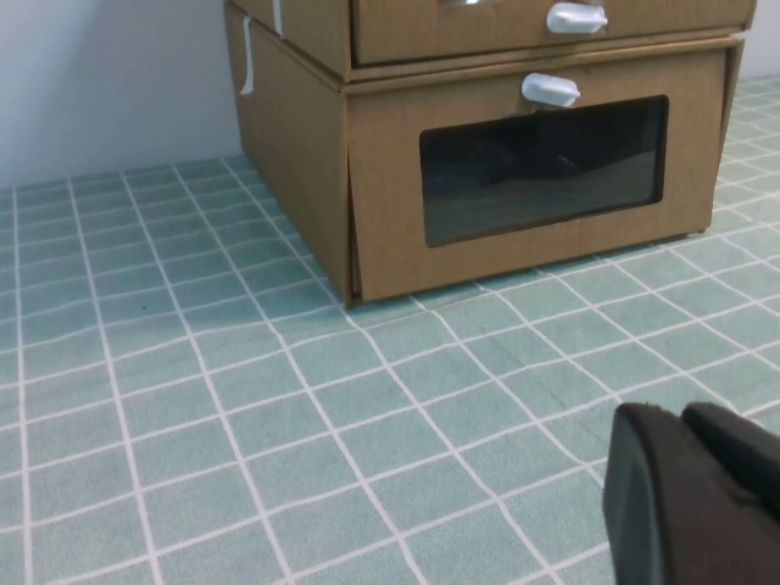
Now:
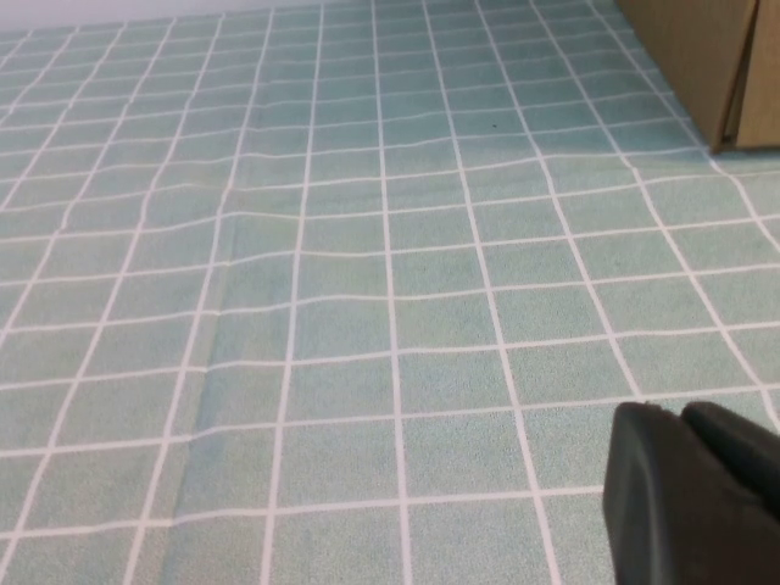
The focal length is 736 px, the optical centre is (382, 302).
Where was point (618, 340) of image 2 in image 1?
[270, 518]
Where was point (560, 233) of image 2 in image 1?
[212, 412]
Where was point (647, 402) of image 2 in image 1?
[299, 580]
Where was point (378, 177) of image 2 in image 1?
[16, 382]
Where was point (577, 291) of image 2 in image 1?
[230, 473]
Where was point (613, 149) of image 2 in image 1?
[261, 317]
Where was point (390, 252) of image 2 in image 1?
[28, 470]
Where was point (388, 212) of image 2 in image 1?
[26, 422]
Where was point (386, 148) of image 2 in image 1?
[26, 347]
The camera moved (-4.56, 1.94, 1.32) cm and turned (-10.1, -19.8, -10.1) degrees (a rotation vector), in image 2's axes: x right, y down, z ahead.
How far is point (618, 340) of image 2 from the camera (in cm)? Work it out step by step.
Same point in image 1: (270, 518)
Lens distortion: small
With the camera's turn undone = (270, 518) rotated by (10.1, 19.8, 10.1) degrees = (502, 382)
Shift in x = 502 - 618 = -116 px
Pixels from centre = 502 - 382 = 120 px
Depth = (focal length * move right - pixels from centre * move ahead) / shift = (736 * (-4.56) - 120 * 1.32) / (-116) = (-3356.16 - 158.4) / (-116) = -3514.56 / (-116) = 30.3 cm
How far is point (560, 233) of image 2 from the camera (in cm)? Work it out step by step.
Same point in image 1: (212, 412)
Lens distortion: small
With the camera's turn undone = (212, 412) rotated by (10.1, 19.8, 10.1) degrees = (465, 272)
Shift in x = 465 - 560 = -95 px
Pixels from centre = 465 - 382 = 83 px
Depth = (focal length * move right - pixels from centre * move ahead) / shift = (736 * (-4.56) - 83 * 1.32) / (-95) = (-3356.16 - 109.56) / (-95) = -3465.72 / (-95) = 36.5 cm
